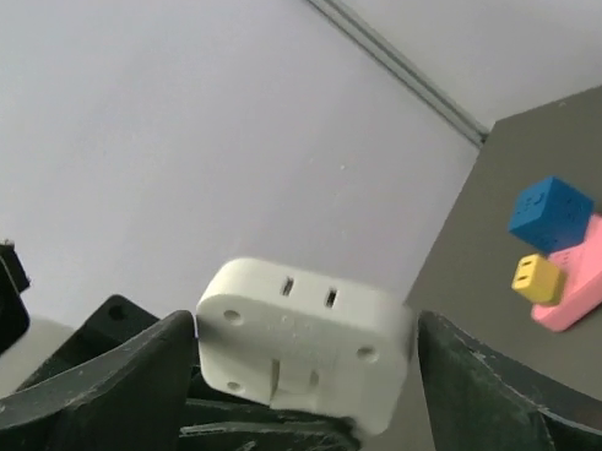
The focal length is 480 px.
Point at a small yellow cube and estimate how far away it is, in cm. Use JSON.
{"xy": [537, 281], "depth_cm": 49.8}
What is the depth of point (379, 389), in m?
0.15
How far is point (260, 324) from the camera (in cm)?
14.1
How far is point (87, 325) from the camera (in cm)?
20.3
